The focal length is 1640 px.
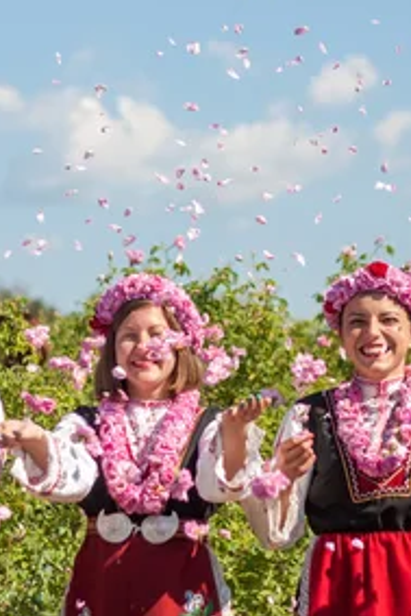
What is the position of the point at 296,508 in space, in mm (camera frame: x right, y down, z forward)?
(307, 670, 5563)

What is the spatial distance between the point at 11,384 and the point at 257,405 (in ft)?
10.4

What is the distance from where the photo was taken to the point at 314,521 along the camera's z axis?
221 inches

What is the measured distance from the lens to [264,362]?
9524 millimetres

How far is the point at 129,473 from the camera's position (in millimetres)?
5433

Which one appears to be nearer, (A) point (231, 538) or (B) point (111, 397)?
(B) point (111, 397)

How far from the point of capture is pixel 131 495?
5.39m

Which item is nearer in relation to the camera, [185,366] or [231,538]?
[185,366]

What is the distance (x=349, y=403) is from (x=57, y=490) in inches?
41.1

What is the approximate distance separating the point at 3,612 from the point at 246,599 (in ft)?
4.37

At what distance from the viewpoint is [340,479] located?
5.53 meters

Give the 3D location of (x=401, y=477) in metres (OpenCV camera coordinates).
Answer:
(0.65, 0.56, 5.50)

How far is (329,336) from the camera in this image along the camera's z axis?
10460 mm

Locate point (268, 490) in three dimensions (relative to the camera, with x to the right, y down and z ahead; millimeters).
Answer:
(198, 570, 5181)

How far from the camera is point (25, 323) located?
27.9 ft

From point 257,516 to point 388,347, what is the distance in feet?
2.42

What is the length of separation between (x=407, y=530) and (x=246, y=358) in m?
4.04

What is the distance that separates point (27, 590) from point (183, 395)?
253 centimetres

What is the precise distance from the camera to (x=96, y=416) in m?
5.64

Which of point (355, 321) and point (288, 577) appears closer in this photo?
point (355, 321)

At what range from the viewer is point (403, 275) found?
568 cm
